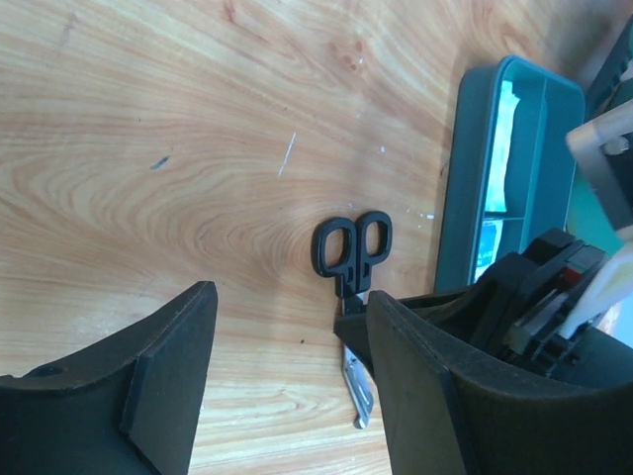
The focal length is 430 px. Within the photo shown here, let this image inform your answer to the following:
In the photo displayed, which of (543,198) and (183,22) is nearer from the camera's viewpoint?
(183,22)

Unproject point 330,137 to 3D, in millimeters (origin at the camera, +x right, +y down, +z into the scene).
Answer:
(7, -53, 226)

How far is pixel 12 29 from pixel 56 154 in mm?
40

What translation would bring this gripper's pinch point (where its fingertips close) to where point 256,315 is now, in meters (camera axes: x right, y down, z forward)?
(-0.021, 0.019, 0.064)

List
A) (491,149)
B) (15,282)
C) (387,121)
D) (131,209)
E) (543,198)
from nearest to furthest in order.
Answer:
(15,282) → (131,209) → (387,121) → (491,149) → (543,198)

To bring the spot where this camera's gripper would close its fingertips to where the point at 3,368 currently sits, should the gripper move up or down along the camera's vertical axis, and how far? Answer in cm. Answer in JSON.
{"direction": "down", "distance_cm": 2.6}

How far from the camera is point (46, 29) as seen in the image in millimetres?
134

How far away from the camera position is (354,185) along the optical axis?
0.799 ft

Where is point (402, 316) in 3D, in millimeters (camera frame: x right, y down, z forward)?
(22, 20, 112)

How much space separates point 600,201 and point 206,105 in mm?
147

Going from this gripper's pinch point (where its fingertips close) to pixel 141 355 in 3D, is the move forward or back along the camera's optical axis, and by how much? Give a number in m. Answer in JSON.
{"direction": "back", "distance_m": 0.069}

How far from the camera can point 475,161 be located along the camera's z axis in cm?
28.6

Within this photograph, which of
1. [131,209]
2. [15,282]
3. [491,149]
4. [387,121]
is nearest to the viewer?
[15,282]

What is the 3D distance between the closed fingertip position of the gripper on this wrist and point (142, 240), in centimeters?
6.6

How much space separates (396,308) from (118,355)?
0.233 feet

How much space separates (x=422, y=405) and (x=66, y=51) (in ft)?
0.499

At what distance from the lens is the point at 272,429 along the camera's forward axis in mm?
233

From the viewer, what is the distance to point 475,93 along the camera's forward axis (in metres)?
0.284

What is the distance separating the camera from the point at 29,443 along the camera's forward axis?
0.158 ft

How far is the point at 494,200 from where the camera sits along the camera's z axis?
0.336 meters

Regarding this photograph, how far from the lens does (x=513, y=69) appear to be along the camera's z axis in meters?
0.298

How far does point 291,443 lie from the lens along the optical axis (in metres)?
0.245

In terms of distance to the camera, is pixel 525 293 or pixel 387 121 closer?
pixel 525 293

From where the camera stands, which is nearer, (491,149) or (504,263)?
(504,263)

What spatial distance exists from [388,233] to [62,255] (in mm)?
178

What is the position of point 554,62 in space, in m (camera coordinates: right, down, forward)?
(0.209, -0.154, 0.387)

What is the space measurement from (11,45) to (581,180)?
1.546 feet
